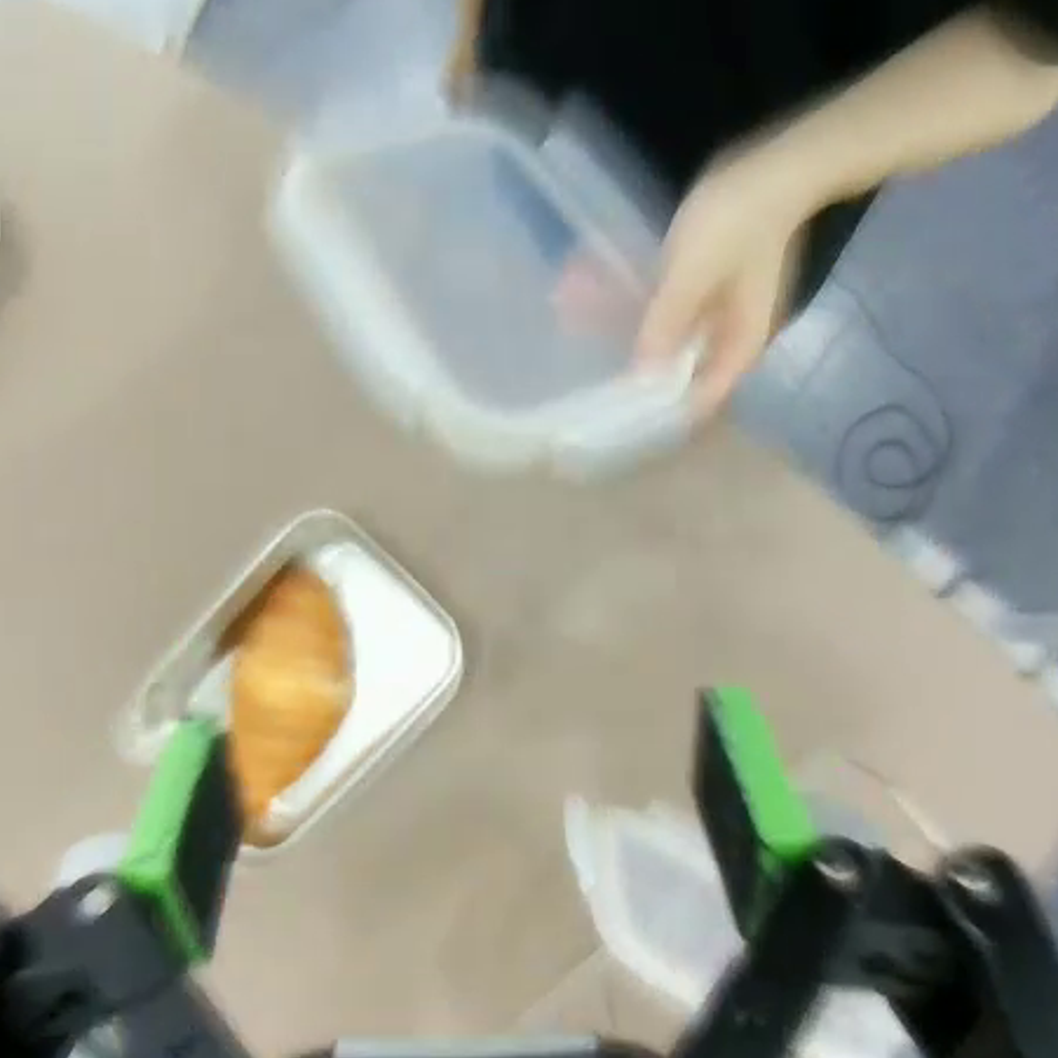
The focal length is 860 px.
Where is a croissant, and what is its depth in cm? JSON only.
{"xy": [292, 665], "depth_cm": 47.2}
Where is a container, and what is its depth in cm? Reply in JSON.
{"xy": [407, 641], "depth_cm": 50.6}
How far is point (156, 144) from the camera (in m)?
0.570
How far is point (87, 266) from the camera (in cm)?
56.4
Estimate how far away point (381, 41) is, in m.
1.517
